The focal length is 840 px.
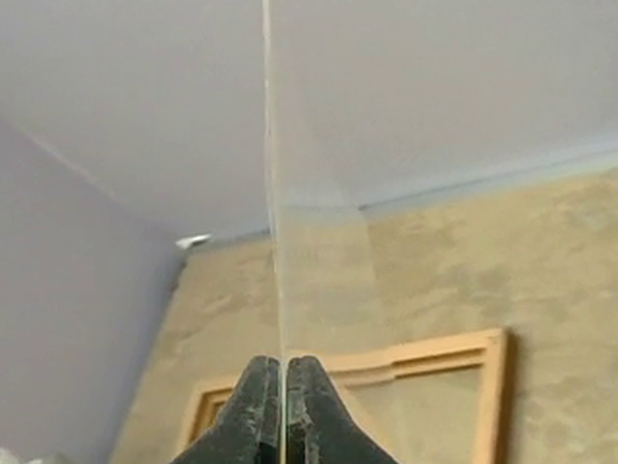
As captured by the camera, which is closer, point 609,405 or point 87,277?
point 609,405

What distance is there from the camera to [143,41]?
70.3 centimetres

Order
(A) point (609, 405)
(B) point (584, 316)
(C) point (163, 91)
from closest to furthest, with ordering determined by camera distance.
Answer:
(A) point (609, 405)
(B) point (584, 316)
(C) point (163, 91)

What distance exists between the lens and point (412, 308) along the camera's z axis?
2.252 ft

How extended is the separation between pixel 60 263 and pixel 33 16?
0.292m

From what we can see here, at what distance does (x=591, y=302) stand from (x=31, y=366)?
1.887ft

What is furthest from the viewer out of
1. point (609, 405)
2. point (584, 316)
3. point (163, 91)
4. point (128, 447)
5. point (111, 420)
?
point (111, 420)

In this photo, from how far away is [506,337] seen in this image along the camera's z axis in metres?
0.593

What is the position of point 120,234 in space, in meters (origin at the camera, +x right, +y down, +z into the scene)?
(-0.220, 0.005, 0.977)

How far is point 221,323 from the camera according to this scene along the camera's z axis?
85.9 centimetres

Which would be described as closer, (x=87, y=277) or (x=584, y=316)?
(x=584, y=316)

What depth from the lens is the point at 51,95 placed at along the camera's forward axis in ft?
2.694

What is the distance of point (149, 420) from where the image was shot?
2.782ft

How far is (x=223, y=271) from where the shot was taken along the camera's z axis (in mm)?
911

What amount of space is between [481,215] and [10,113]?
0.501 meters

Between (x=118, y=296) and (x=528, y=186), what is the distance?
498mm

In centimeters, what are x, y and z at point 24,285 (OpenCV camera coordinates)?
(-30.2, 5.7, 88.0)

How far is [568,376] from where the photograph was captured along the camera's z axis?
556 mm

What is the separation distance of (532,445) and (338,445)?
483 mm

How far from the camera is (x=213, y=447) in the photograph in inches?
3.83

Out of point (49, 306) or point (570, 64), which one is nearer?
point (570, 64)

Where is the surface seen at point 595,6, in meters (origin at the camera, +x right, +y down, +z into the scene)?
(0.177, -0.138, 0.529)

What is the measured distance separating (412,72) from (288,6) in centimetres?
10.2
